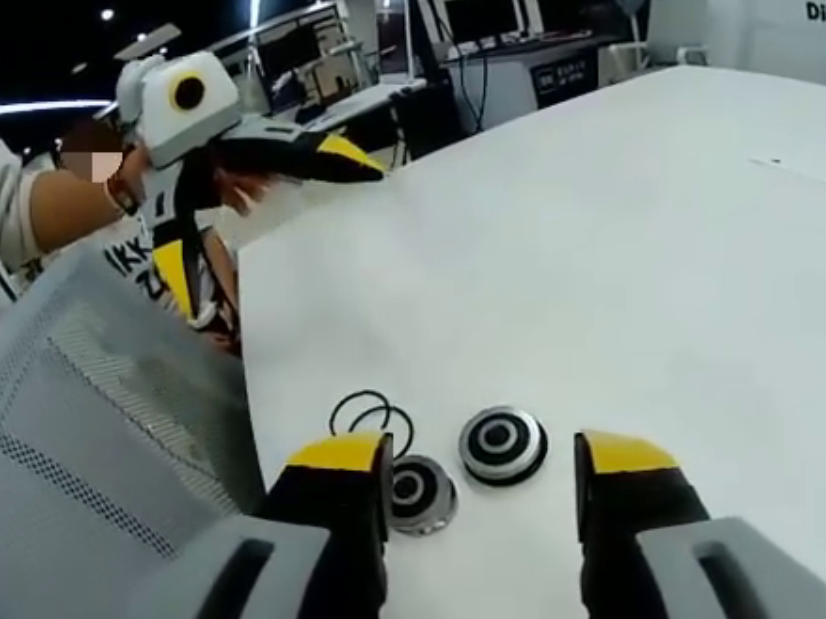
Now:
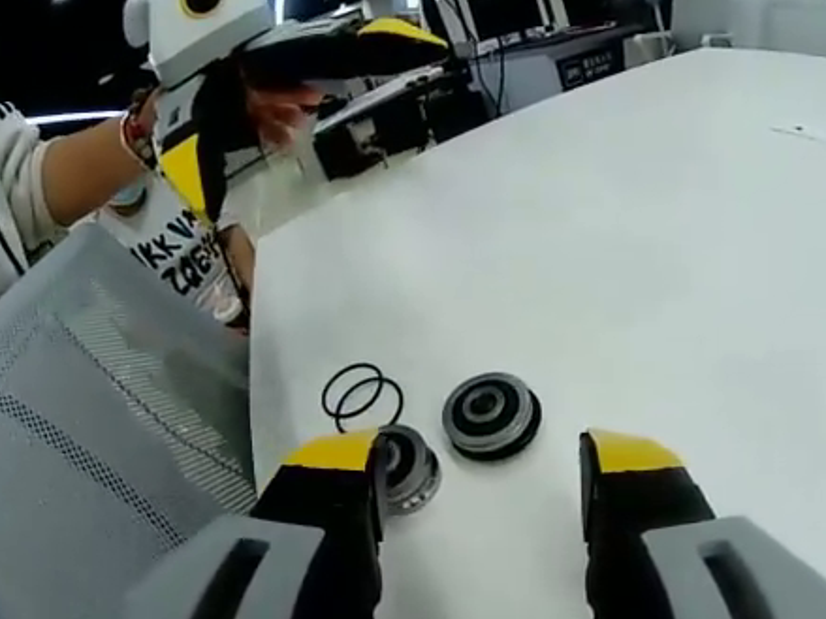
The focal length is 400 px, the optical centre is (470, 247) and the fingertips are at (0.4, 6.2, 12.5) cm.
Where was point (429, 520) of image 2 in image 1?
[447, 540]
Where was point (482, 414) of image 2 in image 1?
[497, 446]
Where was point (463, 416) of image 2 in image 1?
[479, 447]
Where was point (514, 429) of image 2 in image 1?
[526, 458]
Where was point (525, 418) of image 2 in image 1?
[535, 448]
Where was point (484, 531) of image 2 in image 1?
[501, 550]
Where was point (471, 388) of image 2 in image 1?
[484, 421]
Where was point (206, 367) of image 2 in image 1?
[202, 389]
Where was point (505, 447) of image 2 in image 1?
[518, 474]
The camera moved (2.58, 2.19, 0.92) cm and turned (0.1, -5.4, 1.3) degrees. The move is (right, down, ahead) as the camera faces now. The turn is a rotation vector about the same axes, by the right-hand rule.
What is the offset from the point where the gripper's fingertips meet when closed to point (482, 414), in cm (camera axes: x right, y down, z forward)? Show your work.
Match in image 1: (497, 446)
Lens distortion: significant, but it mostly cancels in the depth
Corrected for the turn = (497, 446) rotated by (-0.1, 5.4, -1.3) degrees = (540, 448)
Disparity in x = 540 − 482 = 58 px
Pixels from centre = 540 − 470 = 70 px
Depth = (focal length × move right − pixels from centre × move ahead) / disparity = (400 × 2.58 − 70 × 0.92) / 58 = (1032 − 64.4) / 58 = 967.6 / 58 = 16.7 cm
Right of the camera ≈ 0.6 cm
Down from the camera ≈ 7.5 cm
From the fingertips = (right, down, depth) − fingertips = (0.6, 7.5, 16.7) − (0.4, 6.2, 12.5) = (0.2, 1.3, 4.2) cm
If I closed now, would that point be between the fingertips? no
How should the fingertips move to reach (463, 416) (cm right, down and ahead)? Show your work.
Match in image 1: (479, 447)
Lens distortion: significant, but it mostly cancels in the depth
Corrected for the turn = (479, 447) rotated by (-0.1, 5.4, -1.3) degrees = (522, 449)
Disparity in x = 522 − 463 = 59 px
Pixels from centre = 522 − 470 = 52 px
Depth = (focal length × move right − pixels from centre × move ahead) / disparity = (400 × 2.58 − 52 × 0.92) / 59 = (1032 − 47.84) / 59 = 984.16 / 59 = 16.7 cm
Right of the camera ≈ -0.3 cm
Down from the camera ≈ 7.5 cm
From the fingertips = (right, down, depth) − fingertips = (-0.3, 7.5, 16.7) − (0.4, 6.2, 12.5) = (-0.7, 1.3, 4.2) cm
If I closed now, would that point be between the fingertips? no
